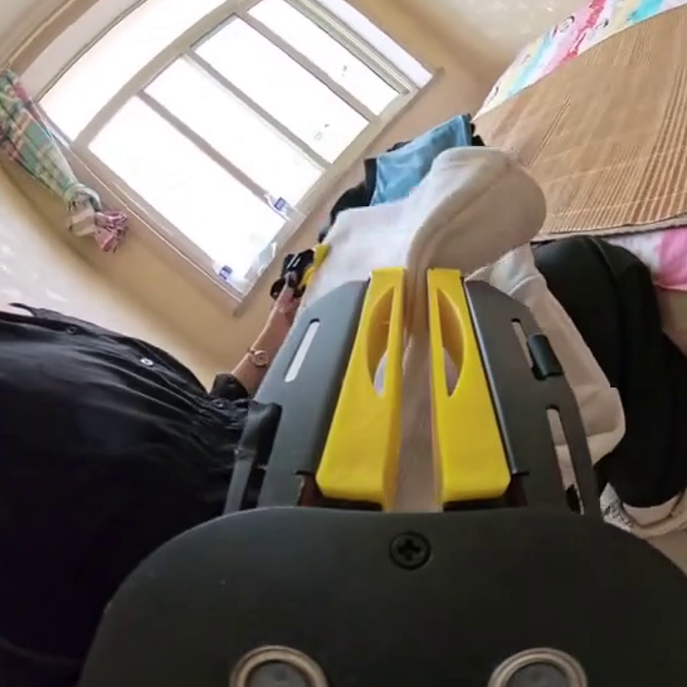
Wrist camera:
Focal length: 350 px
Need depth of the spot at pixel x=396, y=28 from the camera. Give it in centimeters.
approximately 193.8 centimeters
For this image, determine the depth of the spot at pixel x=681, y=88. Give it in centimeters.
approximately 33.0 centimeters
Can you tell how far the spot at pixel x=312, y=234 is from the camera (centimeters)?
approximately 216.2 centimeters
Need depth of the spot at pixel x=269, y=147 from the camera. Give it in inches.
approximately 86.9 inches
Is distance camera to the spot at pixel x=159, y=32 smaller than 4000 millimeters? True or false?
true
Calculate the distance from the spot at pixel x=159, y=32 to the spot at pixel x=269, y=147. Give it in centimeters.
approximately 143.6 centimeters
